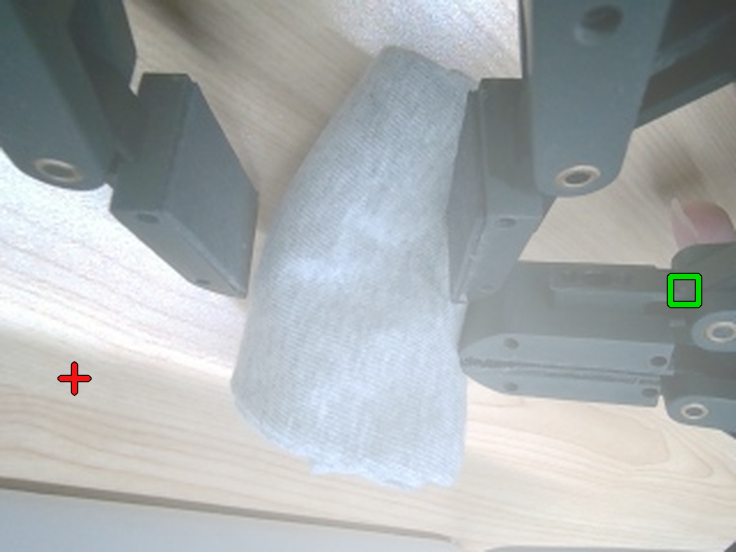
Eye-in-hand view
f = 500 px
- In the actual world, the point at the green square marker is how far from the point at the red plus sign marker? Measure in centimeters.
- 13.3 centimetres
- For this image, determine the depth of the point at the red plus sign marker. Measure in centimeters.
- 12.1 centimetres
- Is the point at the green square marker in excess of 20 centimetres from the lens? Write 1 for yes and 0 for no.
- 0
